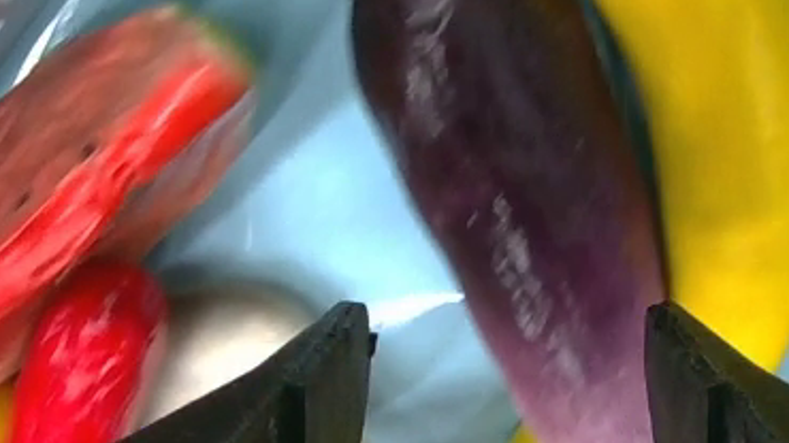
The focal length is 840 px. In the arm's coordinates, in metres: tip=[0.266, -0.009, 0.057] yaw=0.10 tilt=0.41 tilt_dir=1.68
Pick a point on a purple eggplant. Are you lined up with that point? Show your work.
Purple eggplant: pixel (482, 81)
Where the gripper would land: (507, 299)
Gap right in the image ≈ -0.003 m
Gap up in the image ≈ 0.041 m
Image right, in the arm's axes = (cos(yaw), sin(yaw)) = (cos(0.10), sin(0.10)) = (0.995, 0.100)
Image up, in the arm's axes = (-sin(yaw), cos(yaw)) = (-0.100, 0.995)
Move = gap right · image right + gap up · image up = -0.003 · (0.995, 0.100) + 0.041 · (-0.100, 0.995) = (-0.007, 0.040) m
Goal = tip + move = (0.266, -0.009) + (-0.007, 0.040) = (0.259, 0.031) m
Length of the move = √((-0.007)² + 0.040²) = 0.041 m
Lined up (within 0.02 m)? 0.041 ≥ 0.02, so no
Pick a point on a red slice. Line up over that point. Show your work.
Red slice: pixel (126, 124)
Where the gripper would land: (507, 299)
Gap right in the image ≈ -0.055 m
Gap up in the image ≈ 0.041 m
Image right, in the arm's axes = (cos(yaw), sin(yaw)) = (cos(0.10), sin(0.10)) = (0.995, 0.100)
Image up, in the arm's axes = (-sin(yaw), cos(yaw)) = (-0.100, 0.995)
Move = gap right · image right + gap up · image up = -0.055 · (0.995, 0.100) + 0.041 · (-0.100, 0.995) = (-0.059, 0.035) m
Goal = tip + move = (0.266, -0.009) + (-0.059, 0.035) = (0.207, 0.026) m
Length of the move = √((-0.059)² + 0.035²) = 0.069 m
Already lined up (within 0.02 m)? 0.069 ≥ 0.02, so no
